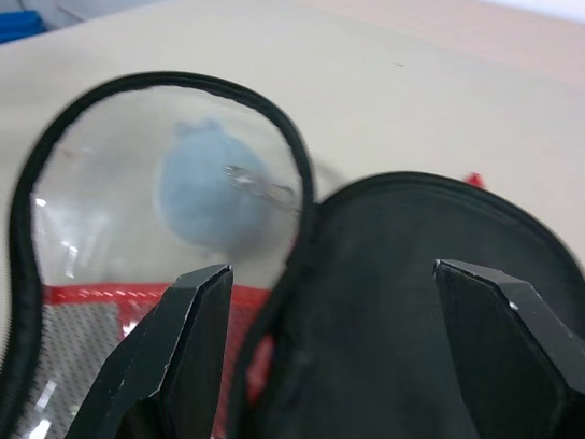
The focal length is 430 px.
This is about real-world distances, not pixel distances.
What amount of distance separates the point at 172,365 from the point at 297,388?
144mm

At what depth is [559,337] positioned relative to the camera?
6.6cm

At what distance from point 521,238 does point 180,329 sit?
0.251 metres

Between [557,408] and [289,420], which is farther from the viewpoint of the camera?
[289,420]

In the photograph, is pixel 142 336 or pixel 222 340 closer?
pixel 142 336

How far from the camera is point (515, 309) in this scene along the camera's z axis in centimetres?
7.1

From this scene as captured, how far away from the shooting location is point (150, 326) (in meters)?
0.069

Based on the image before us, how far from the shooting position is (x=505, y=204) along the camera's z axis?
280 millimetres

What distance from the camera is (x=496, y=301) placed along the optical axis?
7.5cm

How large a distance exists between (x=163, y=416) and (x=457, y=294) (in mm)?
63

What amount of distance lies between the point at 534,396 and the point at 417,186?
0.774 ft

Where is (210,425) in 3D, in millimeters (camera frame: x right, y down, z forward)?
(-15, 38, 76)

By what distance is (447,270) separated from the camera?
0.313 feet

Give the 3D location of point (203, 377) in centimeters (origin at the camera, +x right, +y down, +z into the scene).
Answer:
(-1.6, 2.8, 7.4)

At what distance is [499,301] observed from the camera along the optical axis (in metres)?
0.074

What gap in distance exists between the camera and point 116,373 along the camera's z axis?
0.202 feet

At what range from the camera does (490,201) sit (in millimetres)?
281

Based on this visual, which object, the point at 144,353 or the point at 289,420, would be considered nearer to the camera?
the point at 144,353

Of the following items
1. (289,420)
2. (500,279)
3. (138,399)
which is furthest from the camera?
(289,420)

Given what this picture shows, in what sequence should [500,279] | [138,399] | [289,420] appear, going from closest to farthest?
[138,399] < [500,279] < [289,420]

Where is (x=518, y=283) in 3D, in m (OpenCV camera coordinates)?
(0.041, 0.012, 0.078)
